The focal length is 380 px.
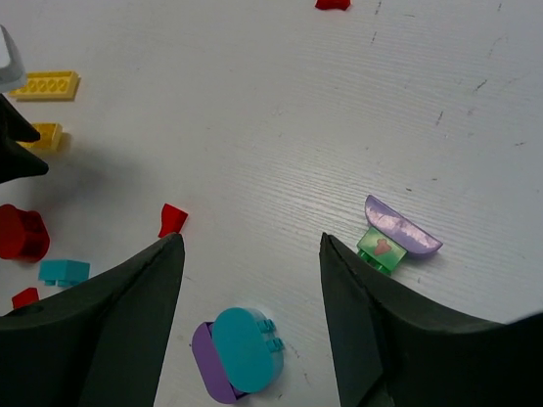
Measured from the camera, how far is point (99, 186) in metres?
0.41

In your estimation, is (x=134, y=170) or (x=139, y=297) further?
(x=134, y=170)

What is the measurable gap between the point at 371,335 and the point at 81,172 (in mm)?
419

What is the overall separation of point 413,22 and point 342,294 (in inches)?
13.38

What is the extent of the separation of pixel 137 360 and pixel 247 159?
0.28 metres

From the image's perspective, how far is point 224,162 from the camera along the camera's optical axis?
0.37m

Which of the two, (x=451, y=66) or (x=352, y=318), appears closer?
(x=352, y=318)

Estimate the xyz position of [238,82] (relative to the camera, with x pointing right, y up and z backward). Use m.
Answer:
(-0.035, 0.125, -0.396)

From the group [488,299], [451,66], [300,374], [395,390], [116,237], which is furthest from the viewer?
[116,237]

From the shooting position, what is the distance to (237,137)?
37.8 centimetres

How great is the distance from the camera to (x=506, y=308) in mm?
277

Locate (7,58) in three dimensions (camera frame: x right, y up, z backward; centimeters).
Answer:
(-17.7, 9.7, -25.0)

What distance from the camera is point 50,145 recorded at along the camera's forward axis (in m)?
0.42

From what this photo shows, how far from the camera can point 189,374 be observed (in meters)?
0.33

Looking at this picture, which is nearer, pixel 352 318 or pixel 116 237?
pixel 352 318

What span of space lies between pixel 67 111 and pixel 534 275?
49.9 cm

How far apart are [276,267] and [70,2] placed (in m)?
0.46

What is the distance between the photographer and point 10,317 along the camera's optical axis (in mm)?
69

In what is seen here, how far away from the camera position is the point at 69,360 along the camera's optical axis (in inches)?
2.56

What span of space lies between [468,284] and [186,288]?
235 millimetres

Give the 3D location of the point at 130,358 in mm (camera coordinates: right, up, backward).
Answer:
(-35, -38, -94)

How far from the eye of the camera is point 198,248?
35.8 cm

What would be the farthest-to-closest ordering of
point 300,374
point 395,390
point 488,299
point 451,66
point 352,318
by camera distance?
point 451,66, point 300,374, point 488,299, point 352,318, point 395,390
